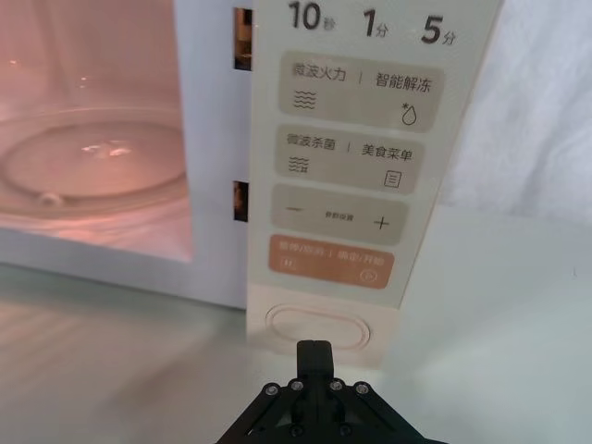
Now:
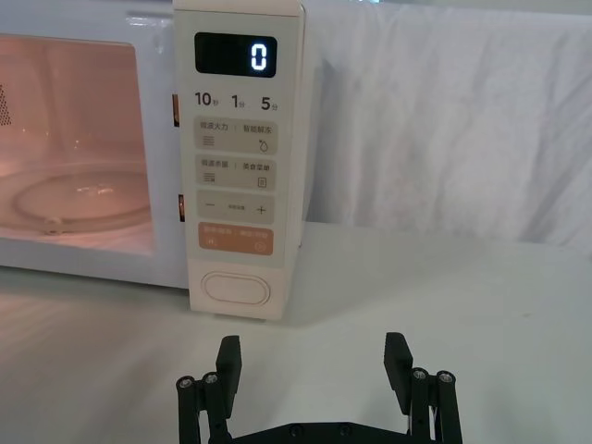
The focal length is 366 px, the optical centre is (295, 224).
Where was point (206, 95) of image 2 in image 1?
[312, 9]
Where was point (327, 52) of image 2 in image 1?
out of view
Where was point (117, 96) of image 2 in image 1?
[132, 18]
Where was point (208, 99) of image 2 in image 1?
[315, 17]
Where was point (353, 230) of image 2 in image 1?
[435, 211]
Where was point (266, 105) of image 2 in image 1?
[433, 35]
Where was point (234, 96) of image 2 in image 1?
[369, 12]
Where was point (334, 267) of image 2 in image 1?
[423, 269]
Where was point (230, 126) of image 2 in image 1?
[352, 74]
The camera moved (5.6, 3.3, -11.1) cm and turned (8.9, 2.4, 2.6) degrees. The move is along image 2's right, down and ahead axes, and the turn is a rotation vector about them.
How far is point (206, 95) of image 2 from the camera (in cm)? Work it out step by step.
Match in image 1: (312, 9)
Lens distortion: small
Corrected for the turn = (312, 9) rotated by (-8.9, -2.4, -2.6) degrees = (288, 80)
Disparity in x = 288 - 206 = 82 px
Pixels from centre = 288 - 295 = -7 px
Depth = (focal length * move right - pixels from centre * move ahead) / disparity = (366 * 5.6 - (-7) * (-11.1)) / 82 = (2049.6 - 77.7) / 82 = 1971.9 / 82 = 24.0 cm
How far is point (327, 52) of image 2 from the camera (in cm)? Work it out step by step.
Match in image 1: out of view, so can't triangulate
Estimated depth ~ 52.3 cm
